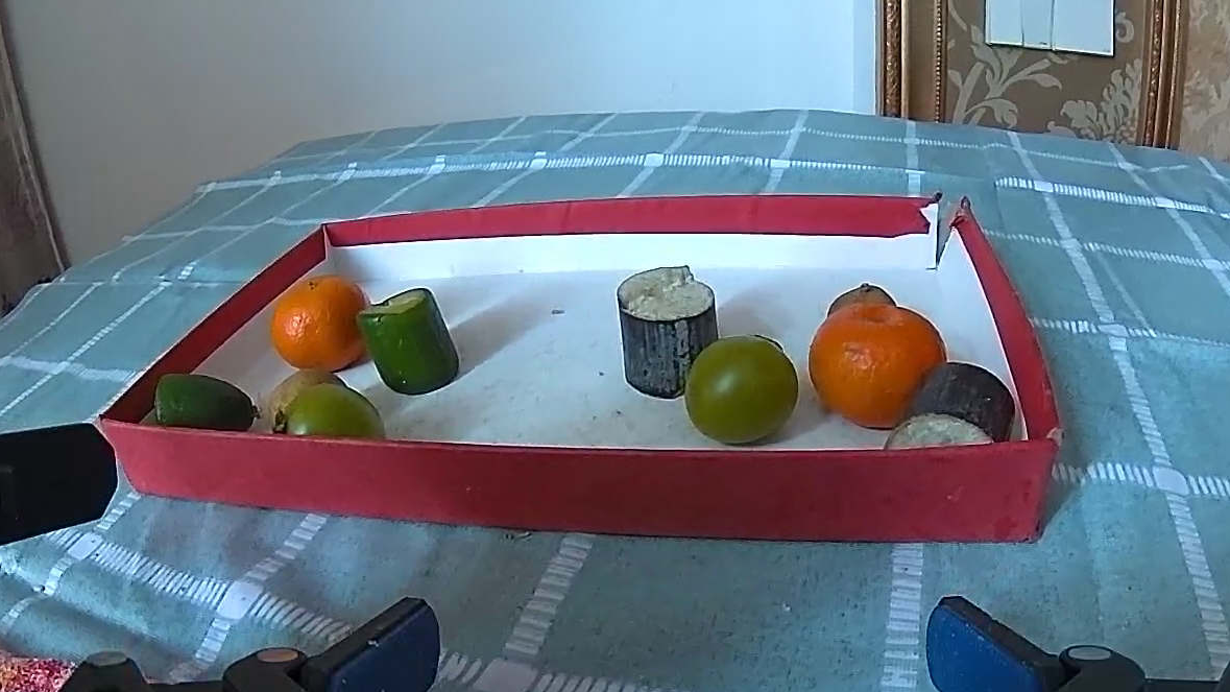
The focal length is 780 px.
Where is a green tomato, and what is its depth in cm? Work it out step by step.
Position in the image: (741, 386)
Edge pixels: (684, 390), (798, 390)
Size in pixels = 798 − 684 = 114 px
Actual size ≈ 3.5 cm
Depth = focal length × actual size / size in pixels = 780 × 3.5 / 114 = 23.9 cm
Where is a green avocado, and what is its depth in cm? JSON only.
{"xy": [190, 400], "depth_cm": 24.4}
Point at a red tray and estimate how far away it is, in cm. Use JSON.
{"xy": [798, 490], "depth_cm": 19.5}
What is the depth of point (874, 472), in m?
0.19
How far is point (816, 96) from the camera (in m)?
0.89
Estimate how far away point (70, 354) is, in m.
0.36
